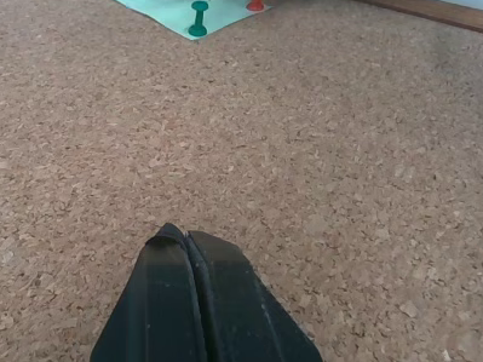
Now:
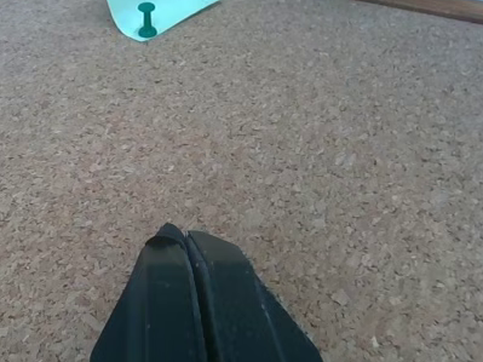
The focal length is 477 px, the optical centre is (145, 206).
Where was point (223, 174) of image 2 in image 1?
[283, 179]
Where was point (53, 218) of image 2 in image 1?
[116, 211]
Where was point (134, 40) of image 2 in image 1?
[185, 38]
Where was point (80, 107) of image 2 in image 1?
[134, 101]
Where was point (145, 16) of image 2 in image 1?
[198, 15]
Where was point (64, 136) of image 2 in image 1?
[121, 129]
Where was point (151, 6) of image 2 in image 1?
[205, 5]
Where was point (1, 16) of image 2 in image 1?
[48, 4]
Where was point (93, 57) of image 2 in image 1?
[145, 52]
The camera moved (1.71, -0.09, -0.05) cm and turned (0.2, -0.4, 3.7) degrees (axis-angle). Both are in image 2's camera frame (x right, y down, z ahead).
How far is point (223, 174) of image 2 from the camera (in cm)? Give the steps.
In image 1: (283, 179)
Lens distortion: small
With the camera's turn undone = (283, 179) rotated by (-0.2, 0.4, -3.7) degrees = (285, 172)
Parallax in x = 285 - 223 = 62 px
Pixels from centre = 285 - 145 = 140 px
Depth = (focal length · move right - pixels from centre · move ahead) / parallax = (477 · 1.71 - 140 · (-0.05)) / 62 = (815.67 - (-7)) / 62 = 822.67 / 62 = 13.3 cm
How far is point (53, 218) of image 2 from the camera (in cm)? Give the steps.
In image 1: (116, 211)
Lens distortion: small
With the camera's turn undone = (116, 211) rotated by (-0.2, 0.4, -3.7) degrees = (120, 214)
Parallax in x = 120 - 53 = 67 px
Pixels from centre = 120 - 145 = -25 px
Depth = (focal length · move right - pixels from centre · move ahead) / parallax = (477 · 1.71 - (-25) · (-0.05)) / 67 = (815.67 - 1.25) / 67 = 814.42 / 67 = 12.2 cm
